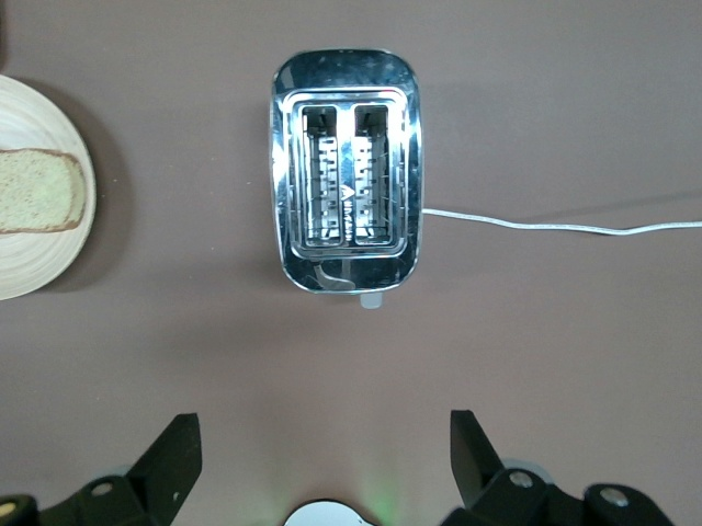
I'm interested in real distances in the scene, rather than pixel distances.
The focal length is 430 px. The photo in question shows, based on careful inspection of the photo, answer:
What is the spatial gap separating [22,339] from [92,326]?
0.110 m

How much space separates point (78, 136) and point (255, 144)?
22.5 centimetres

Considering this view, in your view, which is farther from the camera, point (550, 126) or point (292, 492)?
point (292, 492)

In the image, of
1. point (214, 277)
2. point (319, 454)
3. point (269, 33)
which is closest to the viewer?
point (269, 33)

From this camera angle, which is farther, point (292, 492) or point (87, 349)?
point (292, 492)

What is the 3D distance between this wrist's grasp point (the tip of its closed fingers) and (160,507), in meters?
0.063

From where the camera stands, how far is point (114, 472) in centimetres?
68.1

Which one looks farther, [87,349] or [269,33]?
[87,349]

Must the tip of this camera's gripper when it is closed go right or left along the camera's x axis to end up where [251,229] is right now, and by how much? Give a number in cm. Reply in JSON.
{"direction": "left", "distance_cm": 13.7}

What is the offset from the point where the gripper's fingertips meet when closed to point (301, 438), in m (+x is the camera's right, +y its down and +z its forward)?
(-0.073, 0.220, 0.514)

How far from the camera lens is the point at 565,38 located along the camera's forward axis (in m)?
0.577

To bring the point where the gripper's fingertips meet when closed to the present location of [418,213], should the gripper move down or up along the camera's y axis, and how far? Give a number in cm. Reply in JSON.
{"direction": "up", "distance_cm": 11.3}

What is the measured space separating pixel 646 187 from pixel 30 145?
872mm

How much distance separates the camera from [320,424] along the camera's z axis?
0.674m

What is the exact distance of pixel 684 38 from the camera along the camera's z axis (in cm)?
58.0

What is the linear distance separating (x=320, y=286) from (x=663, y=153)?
538 millimetres

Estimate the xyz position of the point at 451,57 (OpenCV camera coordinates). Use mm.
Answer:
(134, -285, 579)

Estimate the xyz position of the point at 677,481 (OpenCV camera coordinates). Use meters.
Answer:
(0.542, 0.363, 0.705)

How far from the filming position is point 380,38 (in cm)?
57.2

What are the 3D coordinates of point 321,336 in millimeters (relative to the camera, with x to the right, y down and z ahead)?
(-48, 110, 648)

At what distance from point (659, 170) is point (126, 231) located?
2.562ft

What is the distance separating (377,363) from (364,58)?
43.1 centimetres

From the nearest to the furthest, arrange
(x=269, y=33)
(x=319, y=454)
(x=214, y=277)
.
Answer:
(x=269, y=33) < (x=214, y=277) < (x=319, y=454)

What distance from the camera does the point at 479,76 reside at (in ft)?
1.914

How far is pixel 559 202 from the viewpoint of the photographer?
2.026 feet

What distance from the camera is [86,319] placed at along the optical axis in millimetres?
636

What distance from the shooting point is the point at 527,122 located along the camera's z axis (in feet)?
1.956
